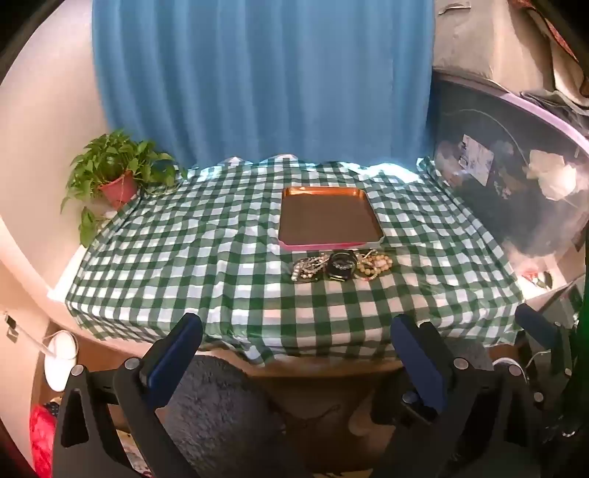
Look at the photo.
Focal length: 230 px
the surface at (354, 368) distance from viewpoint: 0.65 metres
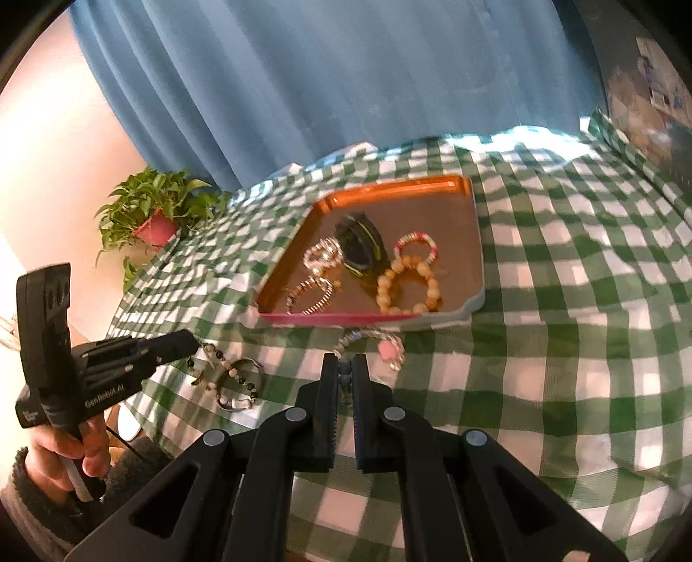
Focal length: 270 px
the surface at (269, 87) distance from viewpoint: 0.45 metres
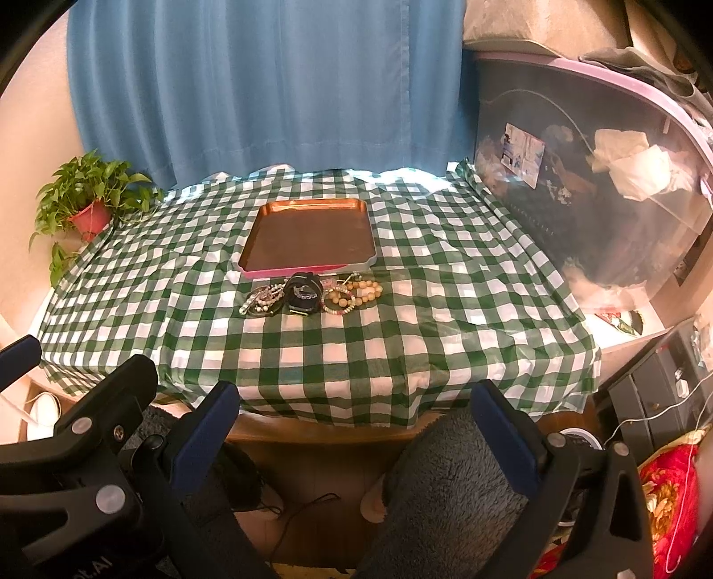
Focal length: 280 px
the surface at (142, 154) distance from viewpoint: 0.58 metres
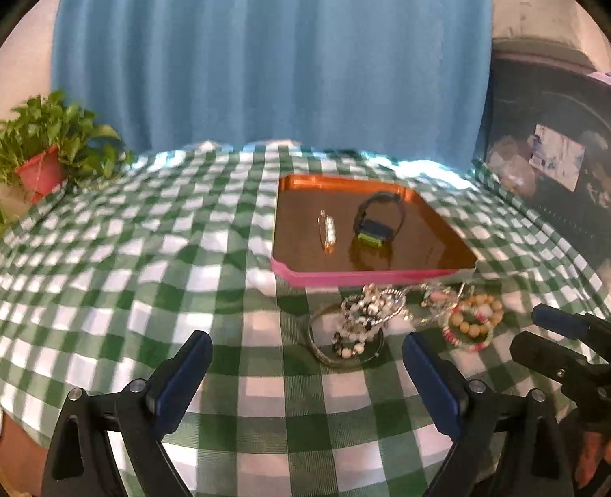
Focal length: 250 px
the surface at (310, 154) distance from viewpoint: 0.60 metres
